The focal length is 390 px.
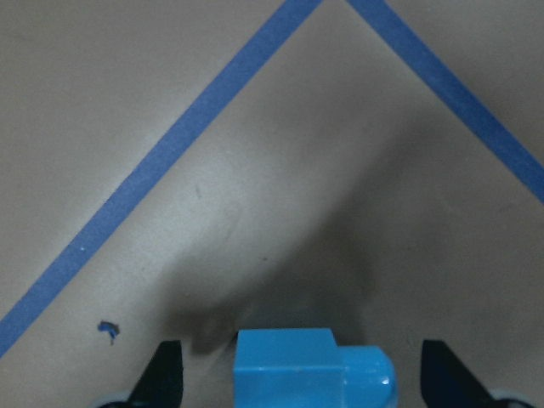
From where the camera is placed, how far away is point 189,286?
0.522 feet

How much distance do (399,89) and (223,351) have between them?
0.411 ft

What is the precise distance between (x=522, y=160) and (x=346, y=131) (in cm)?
7.0

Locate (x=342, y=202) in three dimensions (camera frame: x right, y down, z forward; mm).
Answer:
(27, -1, 155)

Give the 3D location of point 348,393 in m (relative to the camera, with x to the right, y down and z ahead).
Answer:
(0.026, 0.065, 0.136)

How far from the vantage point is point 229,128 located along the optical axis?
15.1 cm

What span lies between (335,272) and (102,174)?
99 millimetres

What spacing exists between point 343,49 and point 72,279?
13.9cm

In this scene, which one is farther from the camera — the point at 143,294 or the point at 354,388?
the point at 143,294

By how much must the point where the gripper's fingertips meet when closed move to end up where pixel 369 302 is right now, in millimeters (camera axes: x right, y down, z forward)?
(26, -18, 0)

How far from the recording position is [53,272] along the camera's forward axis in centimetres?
15.8

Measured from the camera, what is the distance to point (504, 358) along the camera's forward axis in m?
0.164

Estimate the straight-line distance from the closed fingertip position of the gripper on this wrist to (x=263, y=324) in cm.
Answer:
1.9

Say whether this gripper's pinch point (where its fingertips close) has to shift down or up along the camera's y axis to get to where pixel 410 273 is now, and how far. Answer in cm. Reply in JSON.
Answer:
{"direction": "up", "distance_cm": 3.0}

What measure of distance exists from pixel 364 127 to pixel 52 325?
0.148m

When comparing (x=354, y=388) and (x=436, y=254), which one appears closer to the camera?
(x=354, y=388)

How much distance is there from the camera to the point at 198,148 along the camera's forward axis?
15.2 centimetres

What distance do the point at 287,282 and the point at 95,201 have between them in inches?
3.24

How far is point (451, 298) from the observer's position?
0.160 meters

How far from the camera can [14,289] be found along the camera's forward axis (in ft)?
0.518

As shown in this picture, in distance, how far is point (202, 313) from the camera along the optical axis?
161mm

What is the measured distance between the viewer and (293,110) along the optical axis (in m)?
0.151

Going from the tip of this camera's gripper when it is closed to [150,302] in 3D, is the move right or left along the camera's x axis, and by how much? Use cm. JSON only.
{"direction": "left", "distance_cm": 6.3}

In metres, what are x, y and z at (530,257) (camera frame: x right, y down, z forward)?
(0.103, 0.021, 0.158)
